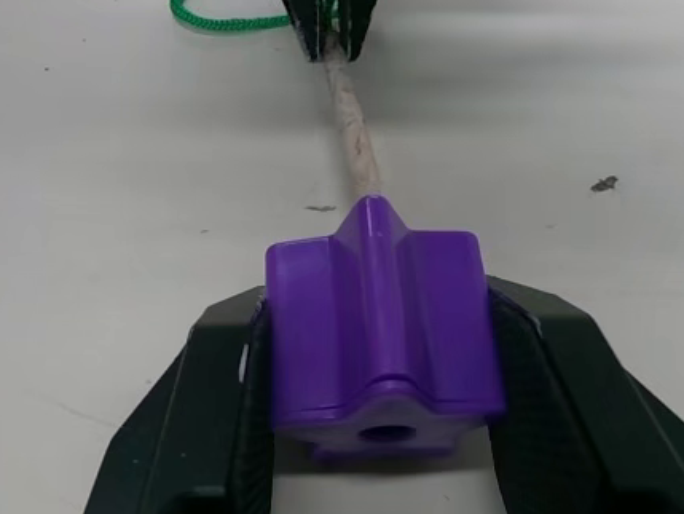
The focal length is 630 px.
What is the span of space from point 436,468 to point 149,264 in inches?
2.30

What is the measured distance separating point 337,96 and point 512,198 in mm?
41

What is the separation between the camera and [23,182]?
11.6cm

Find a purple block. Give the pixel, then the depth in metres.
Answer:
(385, 332), 0.074 metres

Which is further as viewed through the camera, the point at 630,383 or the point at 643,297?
the point at 643,297

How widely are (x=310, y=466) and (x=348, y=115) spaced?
68mm

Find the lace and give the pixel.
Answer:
[349,133]

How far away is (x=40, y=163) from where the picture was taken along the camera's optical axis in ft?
0.390

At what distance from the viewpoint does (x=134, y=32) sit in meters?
0.144

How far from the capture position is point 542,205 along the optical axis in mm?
126

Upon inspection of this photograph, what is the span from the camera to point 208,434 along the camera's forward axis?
6.1cm

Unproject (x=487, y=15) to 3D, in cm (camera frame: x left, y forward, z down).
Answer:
(-3.7, 16.0, -6.1)

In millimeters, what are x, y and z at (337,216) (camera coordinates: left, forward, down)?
(1, 118, -8)

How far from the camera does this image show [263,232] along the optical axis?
11.4 cm

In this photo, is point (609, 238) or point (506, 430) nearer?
point (506, 430)

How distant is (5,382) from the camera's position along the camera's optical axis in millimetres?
94

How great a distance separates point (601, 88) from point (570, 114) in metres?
0.014

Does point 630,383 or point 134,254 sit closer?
point 630,383

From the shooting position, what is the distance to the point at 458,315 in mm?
84
